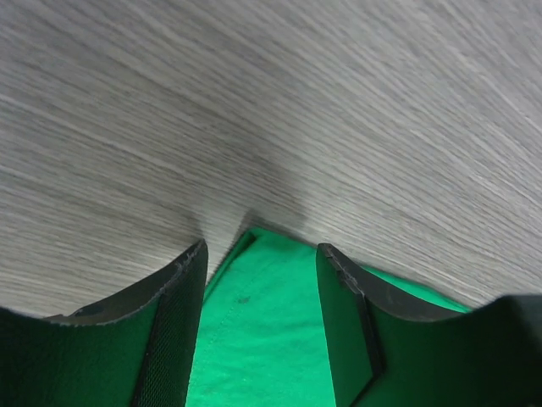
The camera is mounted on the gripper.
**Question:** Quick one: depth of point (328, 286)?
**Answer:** That's 0.120 metres.

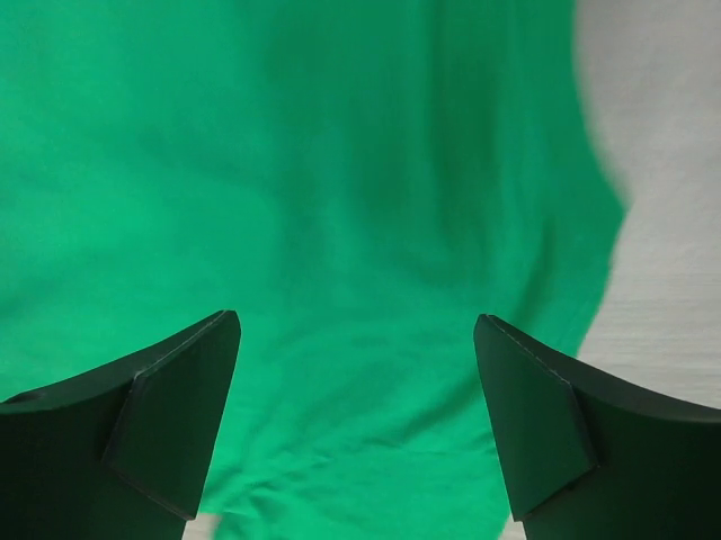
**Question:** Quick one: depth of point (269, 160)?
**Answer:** That's 0.196 metres.

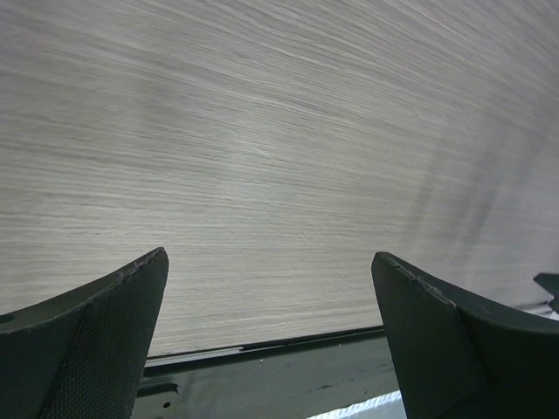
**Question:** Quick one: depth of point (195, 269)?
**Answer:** That's 0.275 metres.

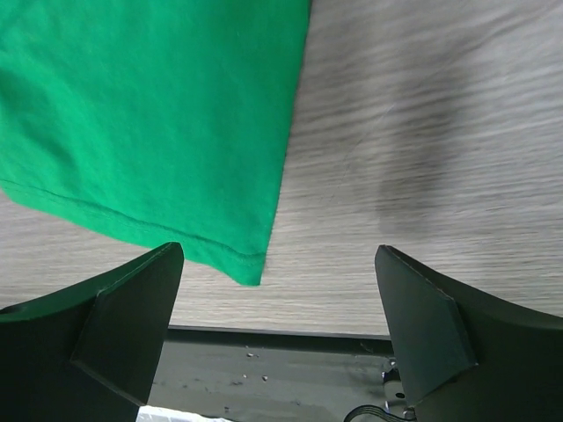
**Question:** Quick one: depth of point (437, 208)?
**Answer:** That's 0.146 metres.

